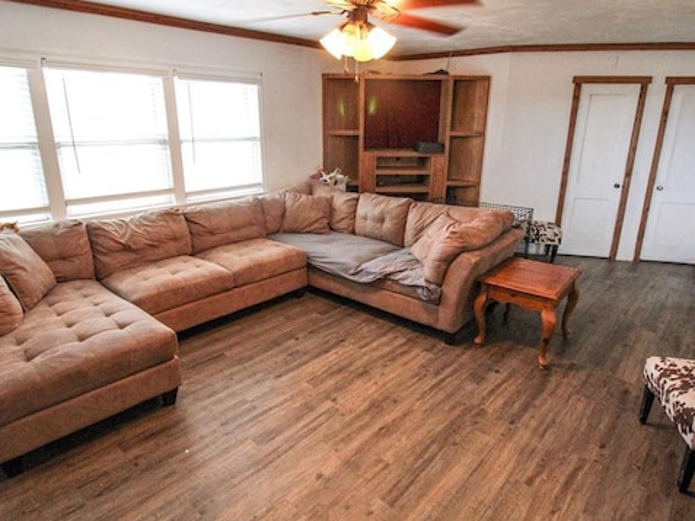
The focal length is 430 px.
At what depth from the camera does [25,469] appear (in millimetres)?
2115

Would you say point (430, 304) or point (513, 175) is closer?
point (430, 304)

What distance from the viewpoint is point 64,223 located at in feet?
10.6

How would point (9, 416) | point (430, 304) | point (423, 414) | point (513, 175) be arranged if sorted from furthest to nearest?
1. point (513, 175)
2. point (430, 304)
3. point (423, 414)
4. point (9, 416)

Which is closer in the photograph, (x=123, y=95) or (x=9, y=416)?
(x=9, y=416)

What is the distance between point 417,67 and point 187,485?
5.53m

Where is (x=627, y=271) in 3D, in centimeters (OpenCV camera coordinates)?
(318, 12, 488)

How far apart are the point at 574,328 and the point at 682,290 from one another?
1.74 m

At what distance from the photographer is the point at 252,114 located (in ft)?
15.5

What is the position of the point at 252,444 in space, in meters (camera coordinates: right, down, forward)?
(-0.49, 0.95, 2.28)

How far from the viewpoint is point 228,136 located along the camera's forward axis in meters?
4.57

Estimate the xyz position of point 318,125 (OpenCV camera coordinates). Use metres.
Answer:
(-0.36, -1.67, 5.32)

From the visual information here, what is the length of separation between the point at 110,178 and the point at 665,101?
5.73 meters

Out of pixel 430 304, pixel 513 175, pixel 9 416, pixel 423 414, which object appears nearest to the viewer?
pixel 9 416

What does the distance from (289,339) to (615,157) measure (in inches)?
171

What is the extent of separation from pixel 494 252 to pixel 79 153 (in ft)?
11.3

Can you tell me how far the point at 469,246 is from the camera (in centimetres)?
312

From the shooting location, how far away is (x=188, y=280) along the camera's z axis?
10.6ft

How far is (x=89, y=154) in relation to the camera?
143 inches

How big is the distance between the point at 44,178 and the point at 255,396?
2.45m

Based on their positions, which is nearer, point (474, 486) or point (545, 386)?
point (474, 486)

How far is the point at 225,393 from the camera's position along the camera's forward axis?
2.68 meters

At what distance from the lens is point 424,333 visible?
3421 mm
